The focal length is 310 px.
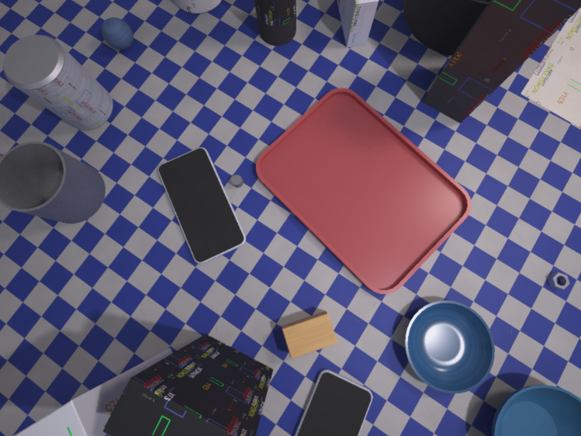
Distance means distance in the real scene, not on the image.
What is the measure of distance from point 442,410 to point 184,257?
1.286ft

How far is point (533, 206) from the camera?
0.441 m

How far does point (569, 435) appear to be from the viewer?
0.373 meters

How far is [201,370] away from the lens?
297 millimetres

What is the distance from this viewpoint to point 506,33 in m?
0.323

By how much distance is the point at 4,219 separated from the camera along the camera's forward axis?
454mm

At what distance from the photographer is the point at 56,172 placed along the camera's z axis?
461 mm

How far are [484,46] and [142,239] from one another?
0.487m

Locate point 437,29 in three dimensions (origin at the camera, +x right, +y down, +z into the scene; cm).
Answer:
(21.3, -27.4, 45.8)

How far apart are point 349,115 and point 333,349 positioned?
0.334 metres

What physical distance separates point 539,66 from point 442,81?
0.196m

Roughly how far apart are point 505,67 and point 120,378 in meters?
0.518

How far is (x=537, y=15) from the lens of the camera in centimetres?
29.3

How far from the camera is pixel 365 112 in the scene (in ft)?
1.546

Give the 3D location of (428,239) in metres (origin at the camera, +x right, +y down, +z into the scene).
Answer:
(0.191, 0.030, 0.432)

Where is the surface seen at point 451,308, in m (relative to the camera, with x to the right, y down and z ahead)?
(0.209, 0.117, 0.402)

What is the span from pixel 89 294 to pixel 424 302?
0.457 meters

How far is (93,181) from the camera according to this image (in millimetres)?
433
